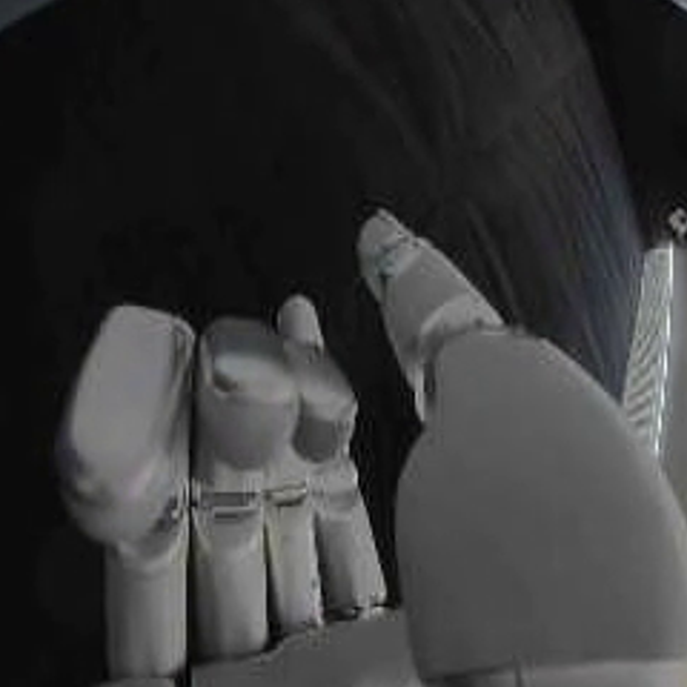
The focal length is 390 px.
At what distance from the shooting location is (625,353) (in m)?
1.773

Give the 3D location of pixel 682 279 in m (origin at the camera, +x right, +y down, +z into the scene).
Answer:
(2.230, -0.408, 1.939)

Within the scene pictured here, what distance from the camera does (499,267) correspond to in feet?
3.462

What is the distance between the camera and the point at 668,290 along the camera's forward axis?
193.4cm

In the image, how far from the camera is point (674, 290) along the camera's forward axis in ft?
6.294

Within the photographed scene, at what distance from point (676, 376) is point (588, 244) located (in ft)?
2.682

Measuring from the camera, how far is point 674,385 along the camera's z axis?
1536mm

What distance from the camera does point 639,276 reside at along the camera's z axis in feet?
7.008

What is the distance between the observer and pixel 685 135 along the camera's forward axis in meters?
1.845

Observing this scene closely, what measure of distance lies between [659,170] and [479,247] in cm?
227.4

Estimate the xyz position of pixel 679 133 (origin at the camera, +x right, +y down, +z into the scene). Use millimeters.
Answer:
(2226, -1230, 1870)

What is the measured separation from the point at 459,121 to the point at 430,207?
280 millimetres

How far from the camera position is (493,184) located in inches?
42.35

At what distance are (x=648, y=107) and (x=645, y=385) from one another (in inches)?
62.74

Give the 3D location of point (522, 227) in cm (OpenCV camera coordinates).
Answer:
(57.4, -31.3, 115.6)

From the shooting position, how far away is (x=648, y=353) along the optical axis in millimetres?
1729
